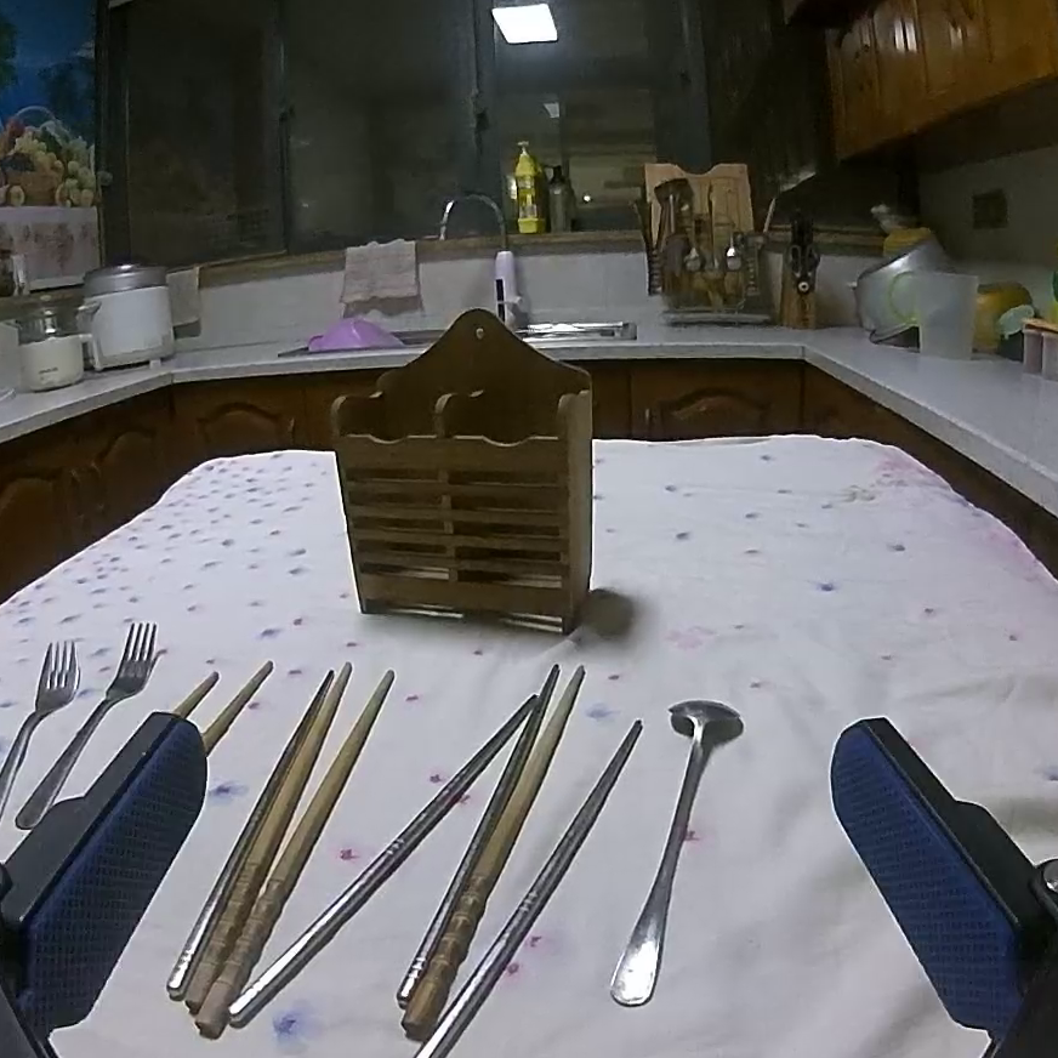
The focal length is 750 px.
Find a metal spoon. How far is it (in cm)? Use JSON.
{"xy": [706, 723], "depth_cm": 33.1}
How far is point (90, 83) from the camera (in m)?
1.990
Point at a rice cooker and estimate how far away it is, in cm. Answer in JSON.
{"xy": [126, 302], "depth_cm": 173.5}
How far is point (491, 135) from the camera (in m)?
2.022
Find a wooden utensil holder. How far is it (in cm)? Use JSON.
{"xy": [464, 461], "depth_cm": 42.3}
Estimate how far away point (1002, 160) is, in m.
1.330
